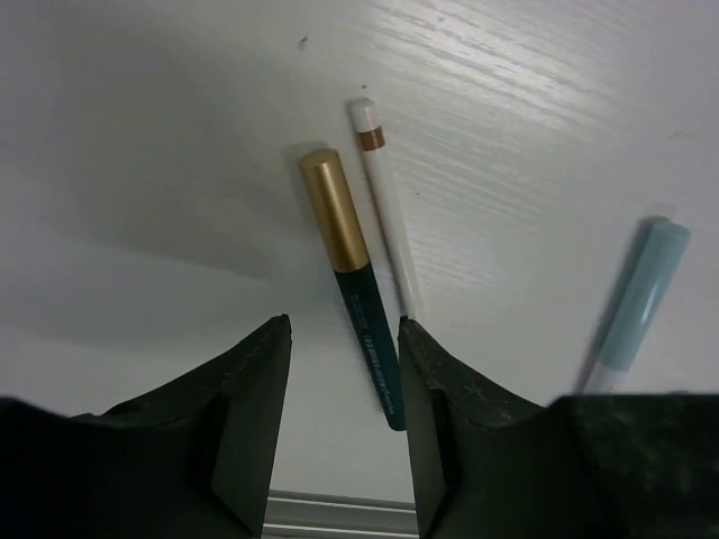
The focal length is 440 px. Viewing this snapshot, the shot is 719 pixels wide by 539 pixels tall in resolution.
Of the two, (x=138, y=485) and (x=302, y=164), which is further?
(x=302, y=164)

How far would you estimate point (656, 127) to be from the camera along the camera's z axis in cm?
15.1

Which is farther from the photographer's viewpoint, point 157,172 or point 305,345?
point 305,345

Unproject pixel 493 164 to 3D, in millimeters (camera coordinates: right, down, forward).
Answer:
(45, -36, 151)

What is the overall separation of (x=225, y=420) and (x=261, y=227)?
0.082 m

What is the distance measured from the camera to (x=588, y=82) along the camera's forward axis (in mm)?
140

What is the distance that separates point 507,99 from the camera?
13.9cm

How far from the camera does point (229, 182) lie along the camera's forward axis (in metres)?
0.142

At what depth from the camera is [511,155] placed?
0.491 feet

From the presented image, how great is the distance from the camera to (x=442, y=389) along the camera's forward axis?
85 mm

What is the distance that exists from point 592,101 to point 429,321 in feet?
0.325

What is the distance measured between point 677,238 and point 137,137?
196mm

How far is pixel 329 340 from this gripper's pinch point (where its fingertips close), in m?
0.036

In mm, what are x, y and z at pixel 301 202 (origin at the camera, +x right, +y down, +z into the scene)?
(-21, -23, 149)

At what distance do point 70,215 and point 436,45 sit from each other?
0.415 feet

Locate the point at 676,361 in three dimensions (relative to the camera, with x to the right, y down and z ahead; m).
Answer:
(0.157, 0.046, 0.219)

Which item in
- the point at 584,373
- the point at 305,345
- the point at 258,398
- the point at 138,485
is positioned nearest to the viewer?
the point at 138,485

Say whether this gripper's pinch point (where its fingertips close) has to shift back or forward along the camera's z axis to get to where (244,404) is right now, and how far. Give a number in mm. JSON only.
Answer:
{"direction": "back", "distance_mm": 53}

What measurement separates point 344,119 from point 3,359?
0.158 metres

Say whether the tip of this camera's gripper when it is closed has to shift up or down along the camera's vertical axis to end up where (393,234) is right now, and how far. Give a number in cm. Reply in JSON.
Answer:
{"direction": "up", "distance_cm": 3.1}

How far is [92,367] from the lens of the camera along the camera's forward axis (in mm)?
174

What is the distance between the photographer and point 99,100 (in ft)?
0.409

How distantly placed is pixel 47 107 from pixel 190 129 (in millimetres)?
39

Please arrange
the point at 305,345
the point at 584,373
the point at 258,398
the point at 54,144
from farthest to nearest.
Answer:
the point at 584,373, the point at 305,345, the point at 54,144, the point at 258,398

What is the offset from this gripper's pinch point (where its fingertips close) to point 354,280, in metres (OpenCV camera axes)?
(0.004, -0.015, 0.005)

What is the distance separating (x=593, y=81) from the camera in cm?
14.0
